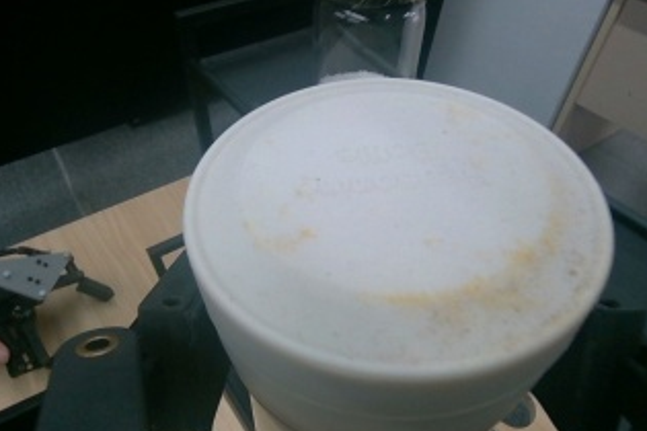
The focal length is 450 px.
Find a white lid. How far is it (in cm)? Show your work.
Location: (399, 228)
Endpoints: (185, 226), (611, 226)
Apparent size = 611 - 185 = 426 px
True size ≈ 6.1 cm
Distance from the camera = focal length · true size / apparent size = 450 · 6.1 / 426 = 6.4 cm
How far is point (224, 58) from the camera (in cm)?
31.8
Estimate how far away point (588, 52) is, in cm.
134.5
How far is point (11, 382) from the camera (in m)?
0.464
